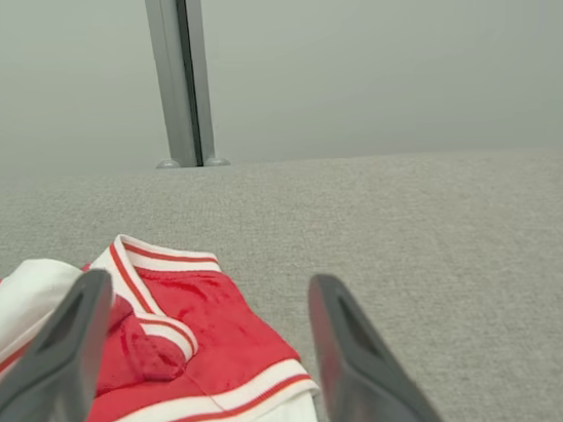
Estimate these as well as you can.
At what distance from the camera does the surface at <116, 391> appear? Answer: Along the camera's viewing axis, the surface at <116, 391> is 17.7cm out.
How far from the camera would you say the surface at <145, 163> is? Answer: The depth of the surface at <145, 163> is 70.5cm.
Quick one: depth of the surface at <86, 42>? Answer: The distance between the lens and the surface at <86, 42> is 62.3cm.
